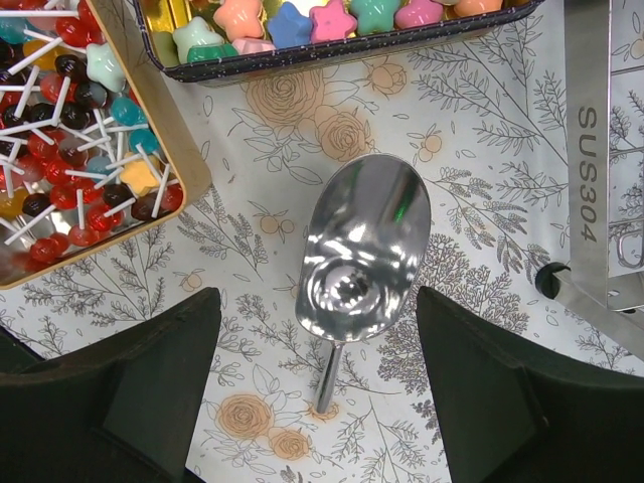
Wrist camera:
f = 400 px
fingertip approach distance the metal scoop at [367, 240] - 1 in.
